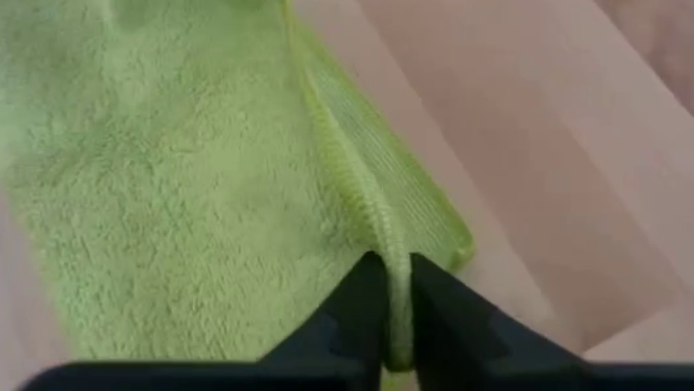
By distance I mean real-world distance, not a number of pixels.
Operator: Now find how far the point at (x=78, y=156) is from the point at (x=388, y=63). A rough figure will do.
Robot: Approx. 5 inches.
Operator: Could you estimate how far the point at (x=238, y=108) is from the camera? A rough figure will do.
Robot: Approx. 7 inches.
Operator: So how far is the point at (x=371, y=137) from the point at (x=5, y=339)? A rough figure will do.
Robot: Approx. 7 inches.
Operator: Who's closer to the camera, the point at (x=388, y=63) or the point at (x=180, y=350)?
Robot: The point at (x=180, y=350).
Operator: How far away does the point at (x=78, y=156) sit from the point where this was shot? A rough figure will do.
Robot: Approx. 7 inches.
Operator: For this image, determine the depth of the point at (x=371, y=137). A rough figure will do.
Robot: Approx. 7 inches.
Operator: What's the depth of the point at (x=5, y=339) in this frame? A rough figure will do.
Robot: Approx. 7 inches.
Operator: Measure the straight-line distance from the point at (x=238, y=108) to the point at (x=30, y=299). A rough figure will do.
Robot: Approx. 5 inches.
